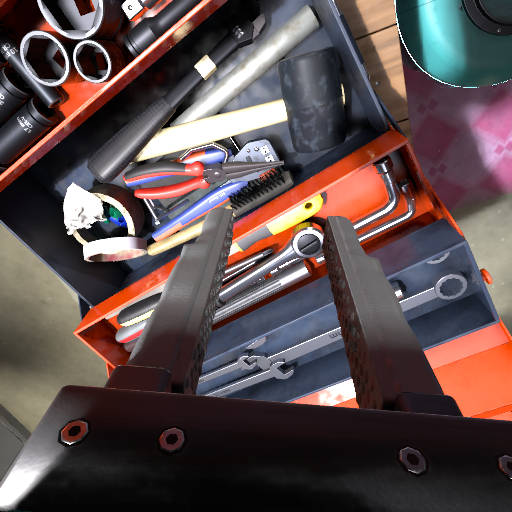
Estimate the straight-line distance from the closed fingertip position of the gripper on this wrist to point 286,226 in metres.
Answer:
0.19

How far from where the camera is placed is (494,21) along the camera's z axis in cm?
59.7

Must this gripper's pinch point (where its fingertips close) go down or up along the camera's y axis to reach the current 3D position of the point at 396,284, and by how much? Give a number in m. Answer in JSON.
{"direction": "down", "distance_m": 0.040}

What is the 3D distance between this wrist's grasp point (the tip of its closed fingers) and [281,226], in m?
0.19

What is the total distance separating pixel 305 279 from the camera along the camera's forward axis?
0.39 m

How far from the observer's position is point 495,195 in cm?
116.5

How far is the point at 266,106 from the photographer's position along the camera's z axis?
0.38 metres

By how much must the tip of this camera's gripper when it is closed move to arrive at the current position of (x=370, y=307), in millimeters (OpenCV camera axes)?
(23, 28, -64)

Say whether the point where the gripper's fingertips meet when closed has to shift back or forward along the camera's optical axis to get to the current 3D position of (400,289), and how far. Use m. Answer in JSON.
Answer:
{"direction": "forward", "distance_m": 0.169}

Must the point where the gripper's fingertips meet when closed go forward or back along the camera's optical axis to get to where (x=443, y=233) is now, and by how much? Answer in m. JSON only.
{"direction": "forward", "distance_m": 0.131}

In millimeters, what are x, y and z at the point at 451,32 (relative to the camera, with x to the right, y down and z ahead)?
(343, -393, 622)

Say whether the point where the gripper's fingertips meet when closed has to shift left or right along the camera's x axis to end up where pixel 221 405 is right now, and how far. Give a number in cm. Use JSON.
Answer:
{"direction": "left", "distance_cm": 1.7}

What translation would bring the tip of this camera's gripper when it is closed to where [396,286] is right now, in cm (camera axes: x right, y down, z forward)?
(12.4, 4.2, 17.1)

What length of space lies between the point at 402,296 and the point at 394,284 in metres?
0.01

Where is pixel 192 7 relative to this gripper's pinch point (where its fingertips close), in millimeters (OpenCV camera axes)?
(-59, -178, 105)

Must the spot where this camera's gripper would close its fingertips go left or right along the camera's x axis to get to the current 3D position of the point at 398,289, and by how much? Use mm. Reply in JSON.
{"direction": "right", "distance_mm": 125}

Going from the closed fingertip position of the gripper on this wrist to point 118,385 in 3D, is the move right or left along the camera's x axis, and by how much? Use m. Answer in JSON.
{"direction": "left", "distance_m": 0.038}

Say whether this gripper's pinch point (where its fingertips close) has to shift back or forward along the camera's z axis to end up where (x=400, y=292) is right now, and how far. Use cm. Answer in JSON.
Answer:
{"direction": "forward", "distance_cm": 16.8}
